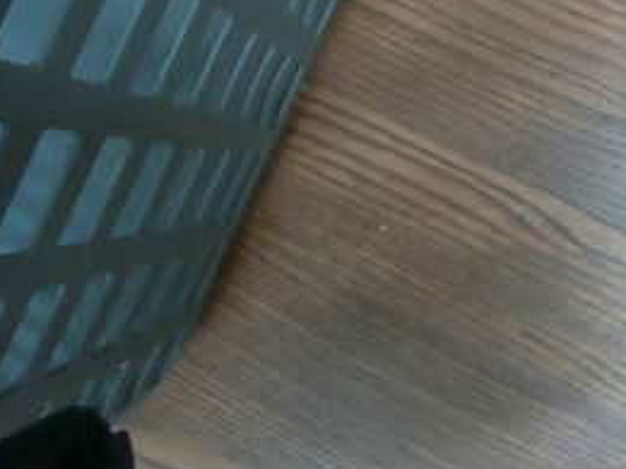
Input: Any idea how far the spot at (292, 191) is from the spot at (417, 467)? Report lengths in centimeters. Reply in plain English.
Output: The distance of the spot at (292, 191) from the spot at (417, 467) is about 12.9 cm.
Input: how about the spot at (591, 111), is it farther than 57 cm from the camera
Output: no
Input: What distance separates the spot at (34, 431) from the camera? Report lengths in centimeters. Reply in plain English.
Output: The spot at (34, 431) appears at a camera distance of 9.3 cm.
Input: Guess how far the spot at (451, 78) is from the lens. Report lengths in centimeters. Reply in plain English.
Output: The camera is separated from the spot at (451, 78) by 32.5 cm.
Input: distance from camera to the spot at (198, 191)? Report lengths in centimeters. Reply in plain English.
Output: The estimated depth of the spot at (198, 191) from the camera is 26.1 cm.
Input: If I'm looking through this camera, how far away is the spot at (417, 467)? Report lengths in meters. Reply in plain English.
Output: The spot at (417, 467) appears at a camera distance of 0.335 m.
